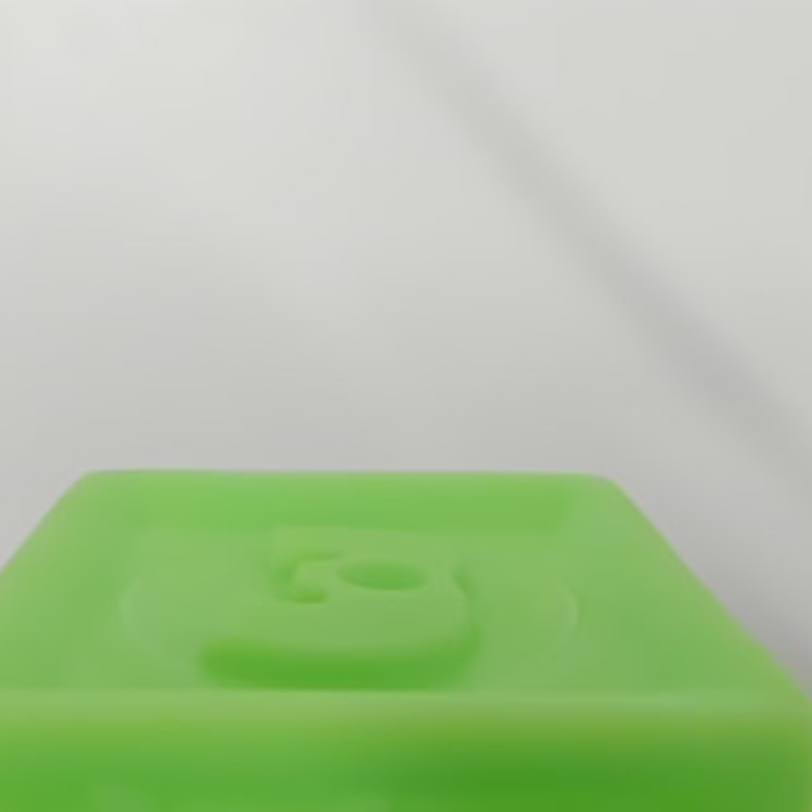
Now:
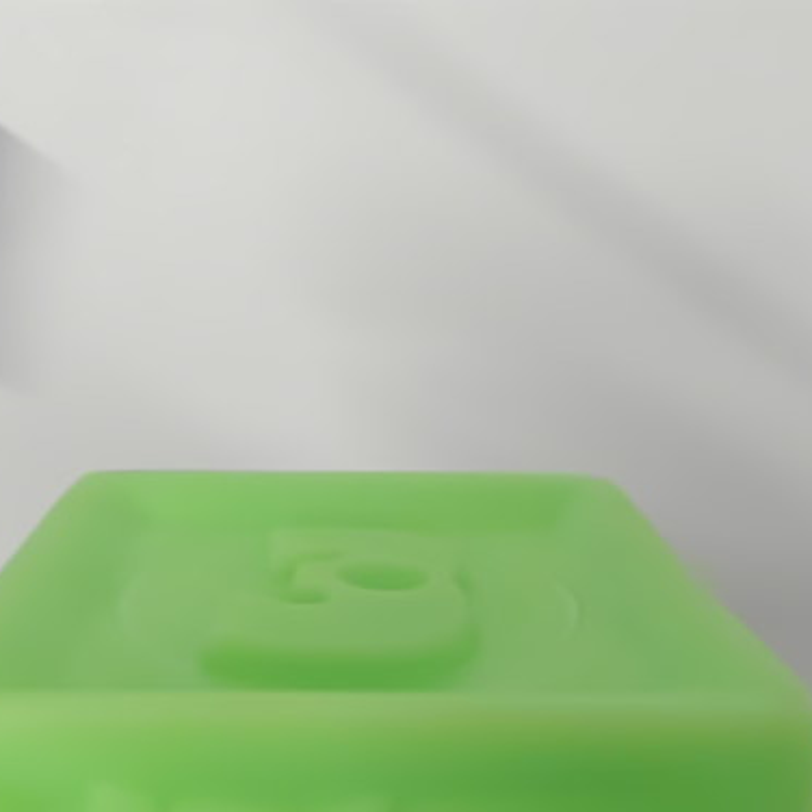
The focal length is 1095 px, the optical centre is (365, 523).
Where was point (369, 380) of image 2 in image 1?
[2, 101]
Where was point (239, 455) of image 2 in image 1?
out of view
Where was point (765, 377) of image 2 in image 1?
[460, 195]
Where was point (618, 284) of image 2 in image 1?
[306, 45]
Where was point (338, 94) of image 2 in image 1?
out of view
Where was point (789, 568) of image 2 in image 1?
[460, 429]
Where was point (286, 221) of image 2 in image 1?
out of view
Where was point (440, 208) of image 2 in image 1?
out of view
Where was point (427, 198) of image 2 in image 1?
out of view
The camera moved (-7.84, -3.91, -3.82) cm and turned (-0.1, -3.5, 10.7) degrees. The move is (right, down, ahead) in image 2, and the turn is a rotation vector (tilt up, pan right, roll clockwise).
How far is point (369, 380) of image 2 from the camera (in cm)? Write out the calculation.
Same point in image 1: (2, 101)
Lens distortion: small
Without the rotation = (2, 101) rotated by (0.1, 3.5, -10.7) degrees = (4, 174)
Shift in x = 4 - 369 = -365 px
Pixels from centre = 4 - 365 = -361 px
Depth = (focal length × move right - pixels from centre × move ahead) / shift = (1095 × (-7.84) - (-361) × (-3.82)) / (-365) = (-8584.8 - 1379.02) / (-365) = -9963.82 / (-365) = 27.3 cm
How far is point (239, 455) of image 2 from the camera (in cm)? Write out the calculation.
Same point in image 1: out of view, so can't triangulate
Depth ≈ 28.1 cm
